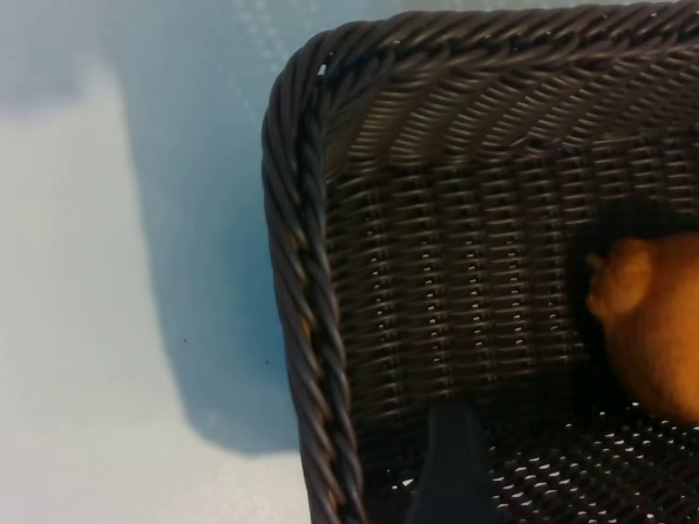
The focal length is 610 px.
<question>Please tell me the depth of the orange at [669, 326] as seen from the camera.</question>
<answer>That's 22.6 cm.</answer>
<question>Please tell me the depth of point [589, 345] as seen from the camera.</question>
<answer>That's 26.8 cm.</answer>
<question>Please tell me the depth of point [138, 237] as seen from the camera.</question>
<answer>That's 20.8 cm.</answer>
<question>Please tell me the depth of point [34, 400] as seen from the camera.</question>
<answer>That's 19.9 cm.</answer>
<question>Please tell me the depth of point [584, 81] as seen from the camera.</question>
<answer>That's 19.3 cm.</answer>
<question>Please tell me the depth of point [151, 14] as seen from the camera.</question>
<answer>That's 20.5 cm.</answer>
